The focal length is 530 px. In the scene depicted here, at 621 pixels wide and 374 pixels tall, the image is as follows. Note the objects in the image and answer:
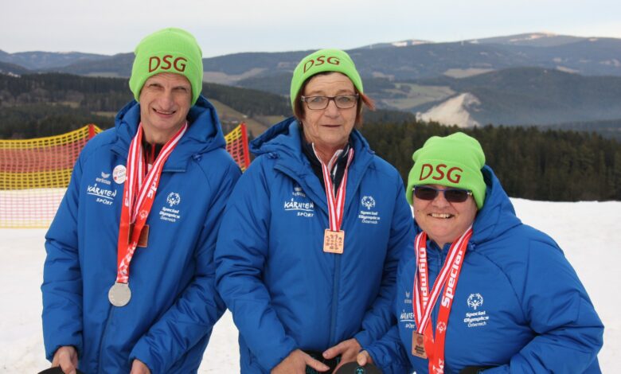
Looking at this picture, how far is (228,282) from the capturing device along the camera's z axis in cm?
240

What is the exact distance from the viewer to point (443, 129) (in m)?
53.7

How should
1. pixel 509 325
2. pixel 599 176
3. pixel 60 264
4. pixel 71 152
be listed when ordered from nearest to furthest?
pixel 509 325 < pixel 60 264 < pixel 71 152 < pixel 599 176

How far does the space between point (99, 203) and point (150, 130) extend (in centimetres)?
43

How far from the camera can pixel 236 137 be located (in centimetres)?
1190

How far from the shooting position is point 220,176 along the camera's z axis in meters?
2.62

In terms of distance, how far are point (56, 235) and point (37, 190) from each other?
1187cm

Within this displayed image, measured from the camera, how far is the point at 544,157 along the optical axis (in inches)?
1876

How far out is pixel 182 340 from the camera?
251 centimetres

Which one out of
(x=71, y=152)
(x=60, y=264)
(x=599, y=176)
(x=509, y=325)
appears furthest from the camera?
(x=599, y=176)

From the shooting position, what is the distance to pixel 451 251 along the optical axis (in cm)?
232

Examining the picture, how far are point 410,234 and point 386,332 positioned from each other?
529 millimetres

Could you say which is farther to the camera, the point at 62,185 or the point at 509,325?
the point at 62,185

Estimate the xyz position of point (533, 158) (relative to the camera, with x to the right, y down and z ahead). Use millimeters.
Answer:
(19852, -2513, 46906)

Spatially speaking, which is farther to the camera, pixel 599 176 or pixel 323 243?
pixel 599 176

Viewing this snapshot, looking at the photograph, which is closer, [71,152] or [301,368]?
[301,368]

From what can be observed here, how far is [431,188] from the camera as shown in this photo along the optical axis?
2330mm

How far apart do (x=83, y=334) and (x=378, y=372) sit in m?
1.42

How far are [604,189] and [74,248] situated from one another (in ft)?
164

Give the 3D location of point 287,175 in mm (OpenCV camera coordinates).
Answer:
(-109, -55, 2525)

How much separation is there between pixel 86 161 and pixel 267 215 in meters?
0.95

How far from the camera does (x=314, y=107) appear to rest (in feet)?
8.21

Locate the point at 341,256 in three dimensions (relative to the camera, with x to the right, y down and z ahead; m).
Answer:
(0.14, 0.32, 2.45)
